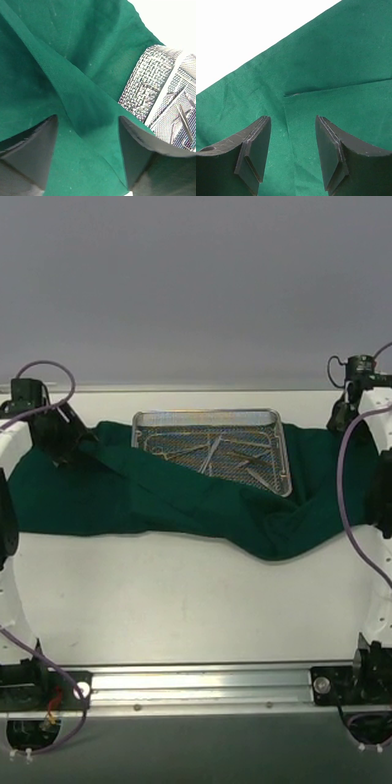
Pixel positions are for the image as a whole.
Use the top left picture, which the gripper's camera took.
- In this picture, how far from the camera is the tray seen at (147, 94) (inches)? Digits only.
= 8.4
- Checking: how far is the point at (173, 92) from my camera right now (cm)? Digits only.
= 35.3
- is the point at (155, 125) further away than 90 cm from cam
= no
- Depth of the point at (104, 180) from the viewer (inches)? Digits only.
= 9.3
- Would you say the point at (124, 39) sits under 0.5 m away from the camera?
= yes
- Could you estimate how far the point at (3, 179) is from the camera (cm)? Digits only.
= 5.9
